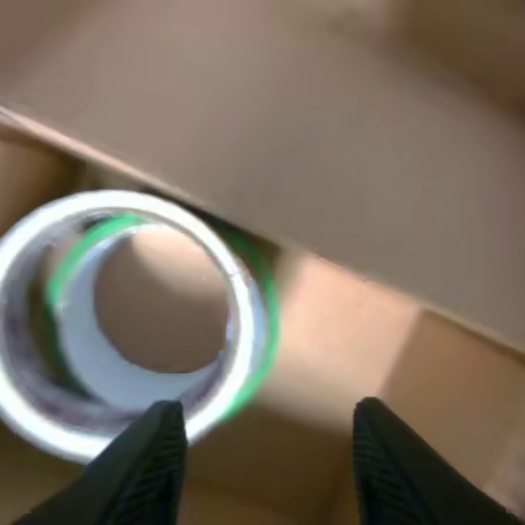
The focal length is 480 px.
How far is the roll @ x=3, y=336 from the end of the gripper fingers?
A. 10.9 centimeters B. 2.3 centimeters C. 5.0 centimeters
A
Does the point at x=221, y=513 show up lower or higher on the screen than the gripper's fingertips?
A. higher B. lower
B
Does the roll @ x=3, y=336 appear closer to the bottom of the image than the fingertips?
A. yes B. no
B
